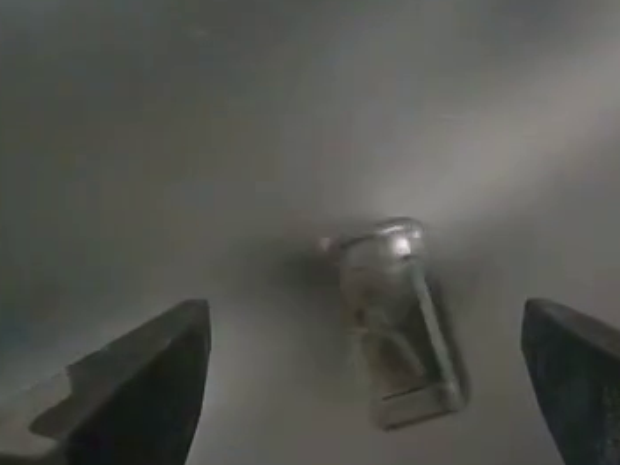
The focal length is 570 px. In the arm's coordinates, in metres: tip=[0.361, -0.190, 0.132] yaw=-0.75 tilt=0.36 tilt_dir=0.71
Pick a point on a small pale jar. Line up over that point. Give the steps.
Small pale jar: at (395, 323)
Going straight down, the gripper lands at: (329, 270)
Error right in the image ≈ 0.028 m
Error up in the image ≈ -0.023 m
Image right, in the arm's axes = (cos(yaw), sin(yaw)) = (cos(-0.75), sin(-0.75)) = (0.732, -0.682)
Image up, in the arm's axes = (-sin(yaw), cos(yaw)) = (0.682, 0.732)
Move = error right * image right + error up * image up = 0.028 * (0.732, -0.682) + (-0.023) * (0.682, 0.732) = (0.005, -0.036) m
Target = tip + move = (0.361, -0.190) + (0.005, -0.036) = (0.366, -0.226) m
Distance to move = sqrt(0.005^2 + (-0.036)^2) = 0.036 m
Lined up to begin with (within 0.02 m)? 0.036 >= 0.02, so no
